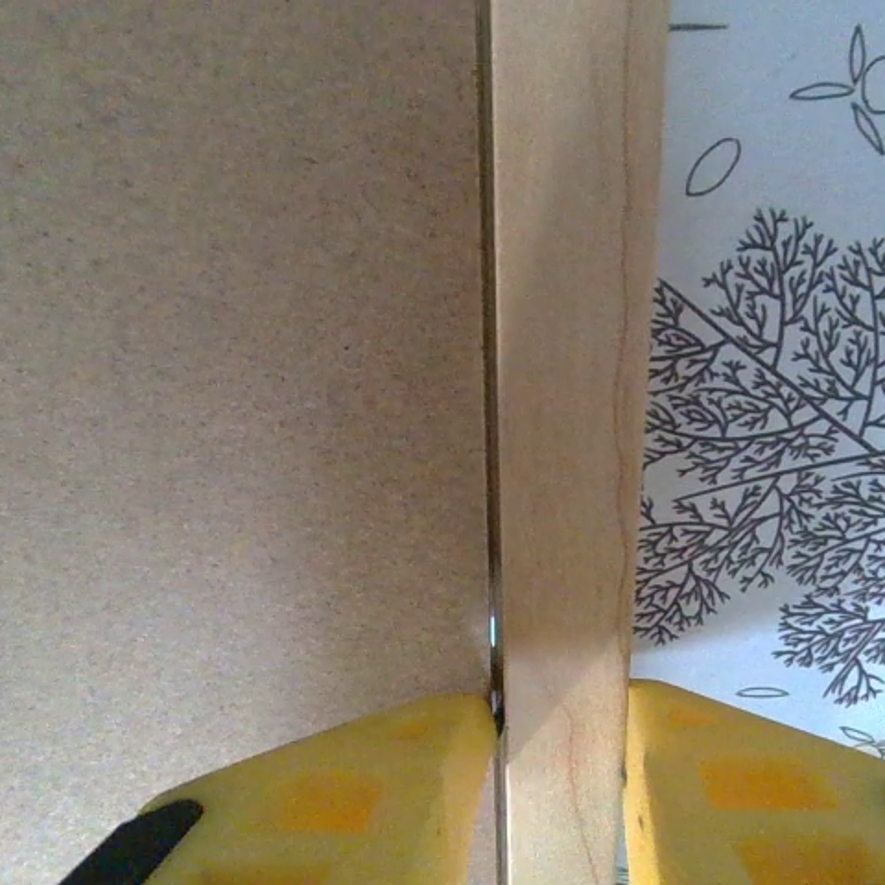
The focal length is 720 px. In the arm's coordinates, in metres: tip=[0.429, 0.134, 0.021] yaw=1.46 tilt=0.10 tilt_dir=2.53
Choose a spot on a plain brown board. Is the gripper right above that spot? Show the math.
Plain brown board: pixel (211, 369)
Where the gripper would land: (540, 715)
Gap right in the picture ≈ -0.035 m
Gap up in the picture ≈ 0.046 m
Picture right, in the arm's axes = (cos(yaw), sin(yaw)) = (cos(1.46), sin(1.46)) = (0.111, 0.994)
Picture up, in the arm's axes = (-sin(yaw), cos(yaw)) = (-0.994, 0.111)
Move = gap right × picture right + gap up × picture up = -0.035 × (0.111, 0.994) + 0.046 × (-0.994, 0.111) = (-0.050, -0.030) m
Goal = tip + move = (0.429, 0.134) + (-0.050, -0.030) = (0.379, 0.104) m
Distance to move = √((-0.050)² + (-0.030)²) = 0.058 m
Lined up (within 0.02 m)? 0.058 ≥ 0.02, so no
